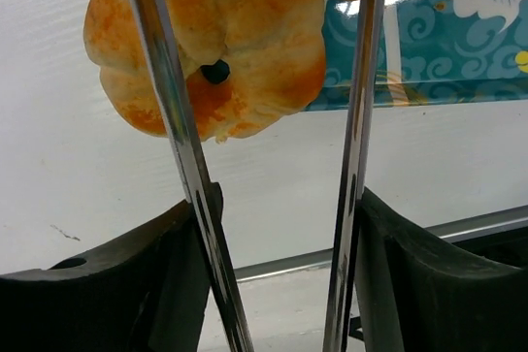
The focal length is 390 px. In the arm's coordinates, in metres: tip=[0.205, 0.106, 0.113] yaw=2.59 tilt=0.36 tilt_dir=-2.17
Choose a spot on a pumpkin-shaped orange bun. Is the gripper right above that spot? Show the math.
Pumpkin-shaped orange bun: at (247, 16)
Spot straight below the gripper: (284, 120)
Offset right in the image ≈ -0.014 m
Offset up in the image ≈ 0.059 m
Image right, in the arm's axes = (cos(yaw), sin(yaw)) = (cos(2.59), sin(2.59)) = (-0.852, 0.524)
Image up, in the arm's axes = (-sin(yaw), cos(yaw)) = (-0.524, -0.852)
Move = offset right * image right + offset up * image up = -0.014 * (-0.852, 0.524) + 0.059 * (-0.524, -0.852) = (-0.019, -0.058) m
Goal = tip + move = (0.205, 0.106) + (-0.019, -0.058) = (0.186, 0.048) m
Length of the move = sqrt((-0.019)^2 + (-0.058)^2) = 0.061 m
Lined up (within 0.02 m)? 0.061 >= 0.02, so no
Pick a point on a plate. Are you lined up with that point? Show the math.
Plate: at (501, 22)
Spot straight below the gripper: (284, 120)
Offset right in the image ≈ 0.116 m
Offset up in the image ≈ 0.042 m
Image right, in the arm's axes = (cos(yaw), sin(yaw)) = (cos(2.59), sin(2.59)) = (-0.852, 0.524)
Image up, in the arm's axes = (-sin(yaw), cos(yaw)) = (-0.524, -0.852)
Move = offset right * image right + offset up * image up = 0.116 * (-0.852, 0.524) + 0.042 * (-0.524, -0.852) = (-0.121, 0.025) m
Goal = tip + move = (0.205, 0.106) + (-0.121, 0.025) = (0.084, 0.131) m
Length of the move = sqrt((-0.121)^2 + 0.025^2) = 0.124 m
Lined up (within 0.02 m)? 0.124 >= 0.02, so no
